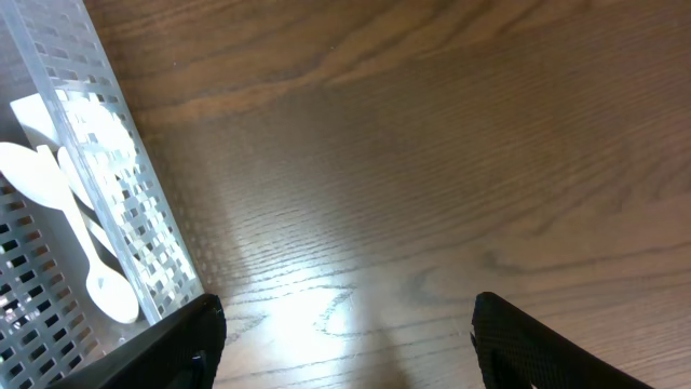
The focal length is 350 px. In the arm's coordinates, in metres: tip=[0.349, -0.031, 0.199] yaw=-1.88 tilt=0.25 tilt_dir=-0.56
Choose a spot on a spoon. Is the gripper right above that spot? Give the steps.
Spoon: pixel (29, 169)
Spot straight below the gripper: (328, 187)
Gap right in the image ≈ -0.232 m
Gap up in the image ≈ 0.018 m
Image right, in the arm's axes = (cos(yaw), sin(yaw)) = (cos(-1.88), sin(-1.88)) = (-0.304, -0.953)
Image up, in the arm's axes = (-sin(yaw), cos(yaw)) = (0.953, -0.304)
Move = gap right × image right + gap up × image up = -0.232 × (-0.304, -0.953) + 0.018 × (0.953, -0.304) = (0.088, 0.216) m
Goal = tip + move = (0.349, -0.031) + (0.088, 0.216) = (0.437, 0.185) m
Length of the move = √(0.088² + 0.216²) = 0.233 m
Lined up (within 0.02 m)? 0.233 ≥ 0.02, so no
